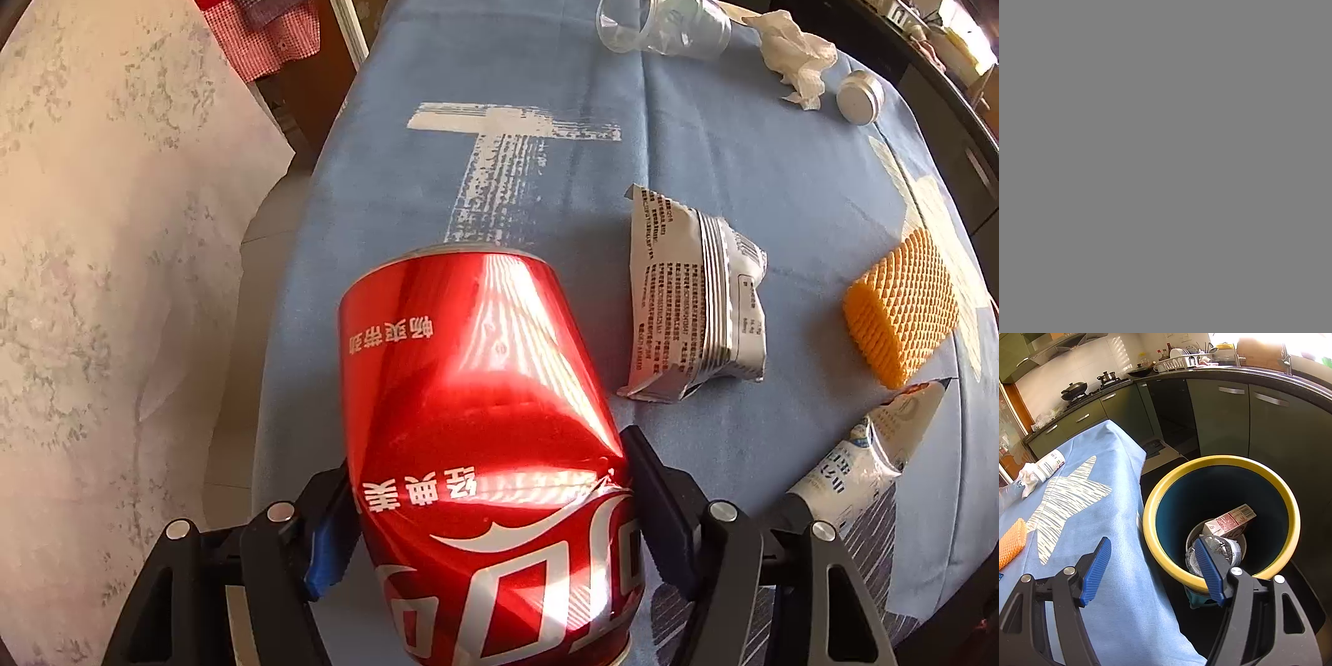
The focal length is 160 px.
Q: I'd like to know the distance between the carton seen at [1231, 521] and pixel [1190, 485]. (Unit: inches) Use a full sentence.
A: Taking depth into account, the carton seen at [1231, 521] and pixel [1190, 485] are 4.0 in apart.
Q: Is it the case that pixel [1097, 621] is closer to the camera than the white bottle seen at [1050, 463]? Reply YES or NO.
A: YES
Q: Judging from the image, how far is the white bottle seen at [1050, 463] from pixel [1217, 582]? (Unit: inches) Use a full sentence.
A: In the real scene, the white bottle seen at [1050, 463] and pixel [1217, 582] are separated by 15.6 in, point to point.
